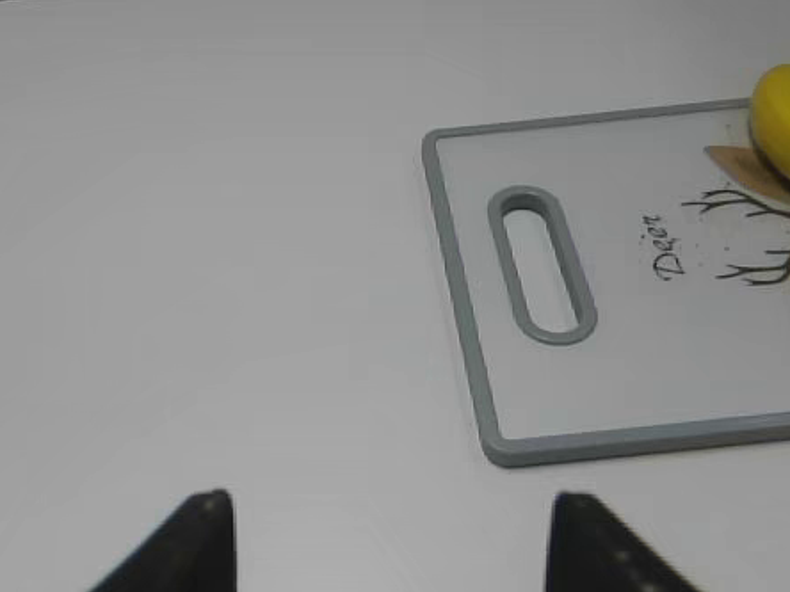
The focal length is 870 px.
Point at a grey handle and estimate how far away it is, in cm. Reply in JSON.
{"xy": [532, 200], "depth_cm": 48.2}
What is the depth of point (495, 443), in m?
0.382
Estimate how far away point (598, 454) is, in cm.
38.3
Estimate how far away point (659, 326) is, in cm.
42.1
